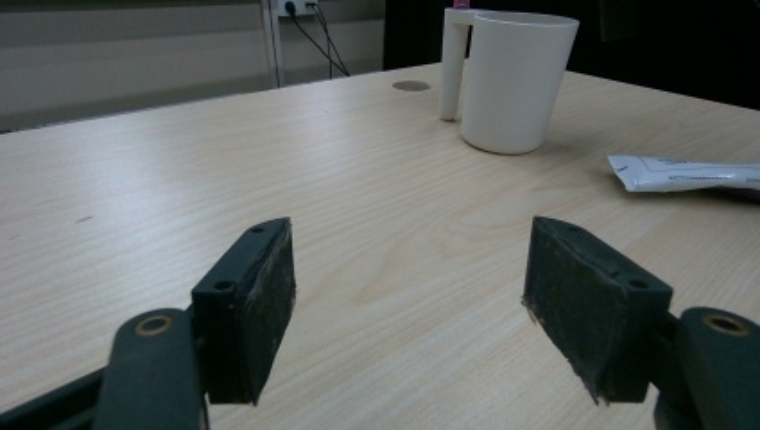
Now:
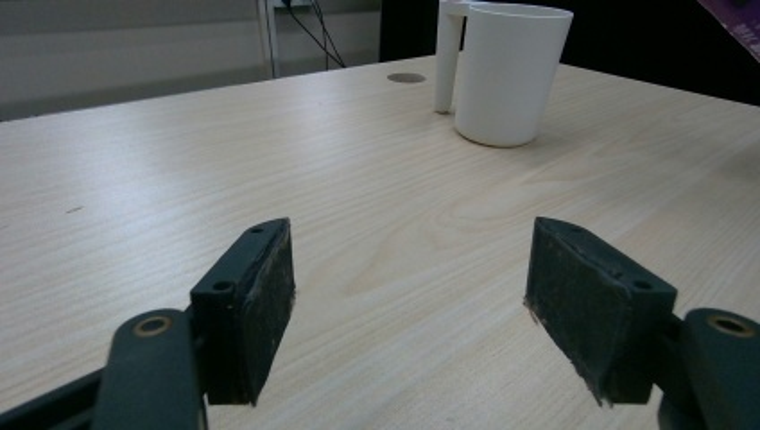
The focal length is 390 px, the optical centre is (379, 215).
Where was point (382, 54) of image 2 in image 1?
[386, 62]
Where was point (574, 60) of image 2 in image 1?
[579, 66]
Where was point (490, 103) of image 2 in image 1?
[496, 110]
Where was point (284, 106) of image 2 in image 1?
[290, 115]
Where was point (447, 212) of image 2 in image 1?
[455, 220]
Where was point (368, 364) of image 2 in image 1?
[379, 375]
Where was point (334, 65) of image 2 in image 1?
[338, 73]
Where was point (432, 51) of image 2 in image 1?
[438, 58]
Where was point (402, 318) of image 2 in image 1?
[412, 327]
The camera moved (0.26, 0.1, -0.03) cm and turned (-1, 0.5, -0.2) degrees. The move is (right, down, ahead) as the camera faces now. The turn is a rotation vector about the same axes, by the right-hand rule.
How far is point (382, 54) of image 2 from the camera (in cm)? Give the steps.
Same point in image 1: (386, 62)
Lens distortion: small
Without the rotation = (386, 62) rotated by (1, -0.5, 0.2) degrees = (383, 54)
Disparity in x = 383 - 382 = 1 px, too small to triangulate
Estimated depth: about 148.4 cm
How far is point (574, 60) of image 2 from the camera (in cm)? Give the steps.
Same point in image 1: (579, 66)
Lens distortion: small
Without the rotation = (579, 66) rotated by (1, -0.5, 0.2) degrees = (577, 60)
Disparity in x = 577 - 574 = 3 px, too small to triangulate
Estimated depth: about 96.5 cm
